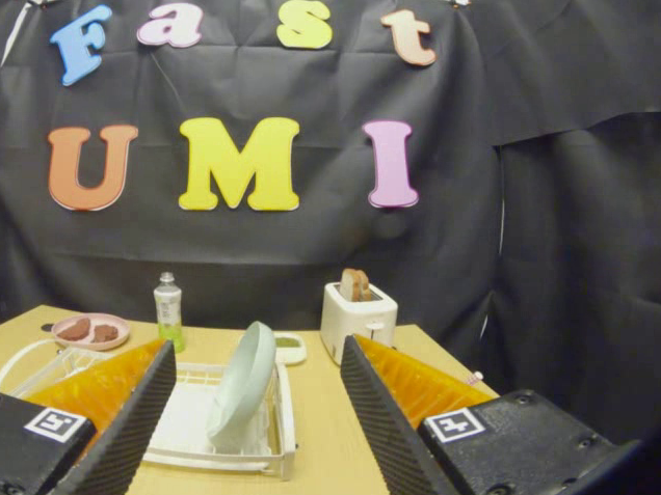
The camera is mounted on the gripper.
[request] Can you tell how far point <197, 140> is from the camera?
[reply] roughly 0.875 m
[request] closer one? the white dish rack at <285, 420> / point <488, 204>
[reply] the white dish rack at <285, 420>
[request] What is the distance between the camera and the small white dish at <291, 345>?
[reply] roughly 0.774 m
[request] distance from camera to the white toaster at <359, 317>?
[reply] roughly 0.662 m
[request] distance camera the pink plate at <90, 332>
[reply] roughly 0.642 m
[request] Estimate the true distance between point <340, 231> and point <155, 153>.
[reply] roughly 0.614 m
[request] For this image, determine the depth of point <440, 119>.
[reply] roughly 1.007 m
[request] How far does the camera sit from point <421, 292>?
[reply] roughly 1.077 m
